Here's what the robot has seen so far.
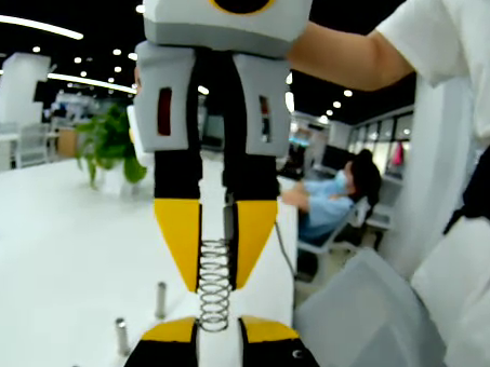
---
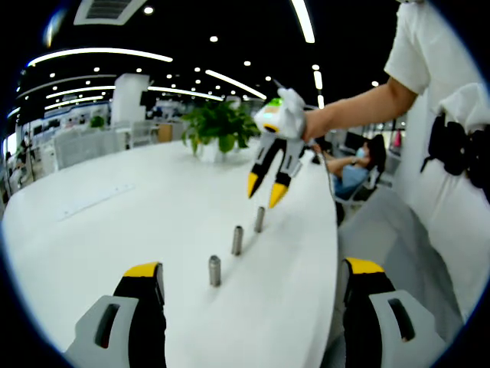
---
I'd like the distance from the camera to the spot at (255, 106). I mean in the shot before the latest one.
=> 4.5 inches
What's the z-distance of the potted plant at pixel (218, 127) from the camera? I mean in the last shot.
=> 25.5 inches
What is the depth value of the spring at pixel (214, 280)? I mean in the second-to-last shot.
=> 4.2 inches
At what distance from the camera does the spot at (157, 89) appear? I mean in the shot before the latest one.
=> 3.9 inches
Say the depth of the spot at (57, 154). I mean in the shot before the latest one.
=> 117.8 inches
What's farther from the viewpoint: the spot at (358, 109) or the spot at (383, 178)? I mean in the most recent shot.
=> the spot at (383, 178)
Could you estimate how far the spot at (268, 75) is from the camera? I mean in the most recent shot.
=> 168.2 inches
